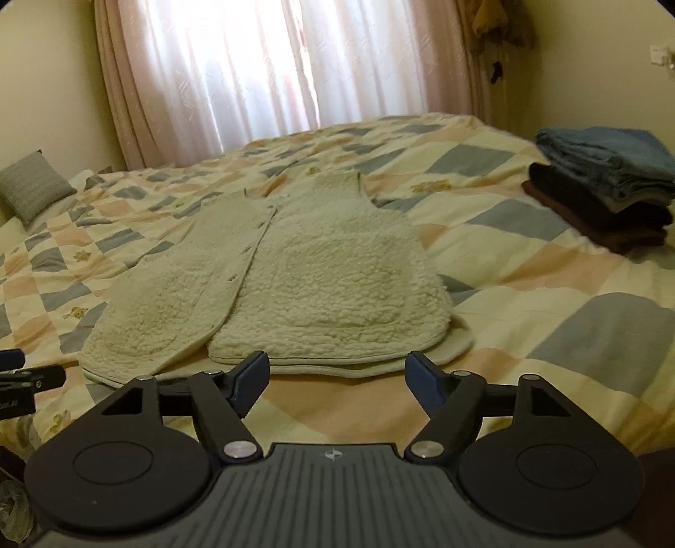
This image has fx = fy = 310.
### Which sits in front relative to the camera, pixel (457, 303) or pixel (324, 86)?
pixel (457, 303)

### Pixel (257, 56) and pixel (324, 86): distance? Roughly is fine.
about 49 cm

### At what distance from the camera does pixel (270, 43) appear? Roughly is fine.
about 150 cm

